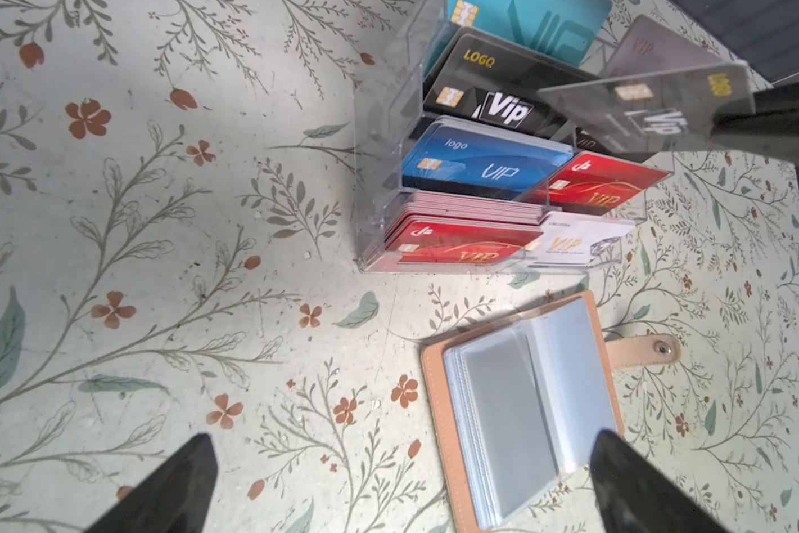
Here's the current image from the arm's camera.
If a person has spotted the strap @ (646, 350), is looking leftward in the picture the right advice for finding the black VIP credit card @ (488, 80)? Yes.
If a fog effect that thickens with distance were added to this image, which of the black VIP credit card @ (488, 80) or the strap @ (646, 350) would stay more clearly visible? The black VIP credit card.
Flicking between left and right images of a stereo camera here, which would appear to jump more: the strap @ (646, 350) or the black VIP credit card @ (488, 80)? The black VIP credit card.
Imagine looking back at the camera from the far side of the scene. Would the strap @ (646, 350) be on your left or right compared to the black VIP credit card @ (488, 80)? Left.
